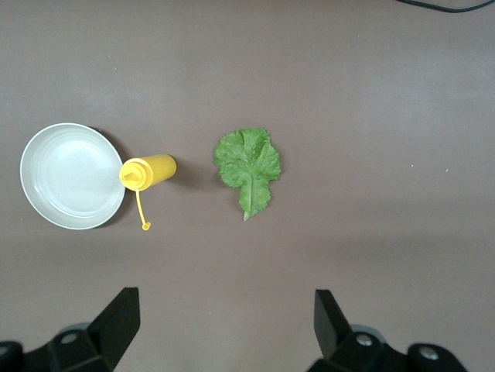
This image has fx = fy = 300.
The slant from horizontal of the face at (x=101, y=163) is 3°.
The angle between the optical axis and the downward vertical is 10°.
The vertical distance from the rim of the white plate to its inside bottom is 0.019 metres.
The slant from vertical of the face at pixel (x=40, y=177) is 72°.
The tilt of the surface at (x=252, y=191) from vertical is 71°.
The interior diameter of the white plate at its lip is 0.184 metres.
